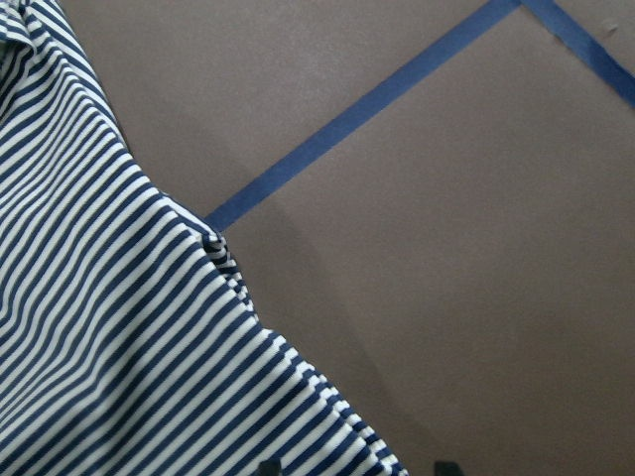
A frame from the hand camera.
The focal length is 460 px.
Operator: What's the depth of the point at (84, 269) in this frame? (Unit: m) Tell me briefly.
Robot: Approximately 0.170 metres.
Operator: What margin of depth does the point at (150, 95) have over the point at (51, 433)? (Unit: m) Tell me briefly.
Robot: Just about 0.055 metres.
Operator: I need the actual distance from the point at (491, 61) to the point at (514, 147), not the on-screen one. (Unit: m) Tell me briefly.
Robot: 0.038 metres or so.
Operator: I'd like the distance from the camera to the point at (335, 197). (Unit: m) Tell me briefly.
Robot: Around 0.189 metres.
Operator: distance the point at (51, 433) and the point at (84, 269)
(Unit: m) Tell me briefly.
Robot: Around 0.058 metres, point to point.
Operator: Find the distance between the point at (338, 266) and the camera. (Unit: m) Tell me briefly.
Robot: Somewhere near 0.183 metres.
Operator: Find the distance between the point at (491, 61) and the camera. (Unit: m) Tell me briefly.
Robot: Estimated at 0.189 metres.
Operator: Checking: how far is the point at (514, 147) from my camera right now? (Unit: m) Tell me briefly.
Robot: About 0.180 metres.
